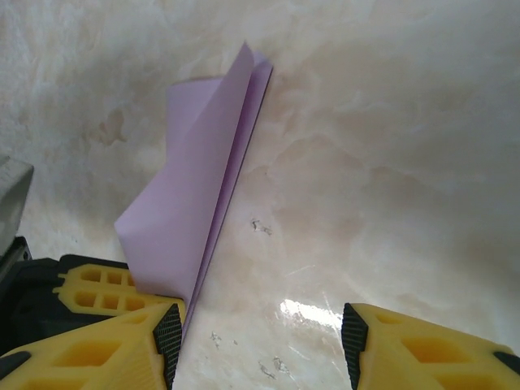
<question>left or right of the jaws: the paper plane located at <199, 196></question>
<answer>Left</answer>
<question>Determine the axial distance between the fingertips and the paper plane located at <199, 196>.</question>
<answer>~71mm</answer>
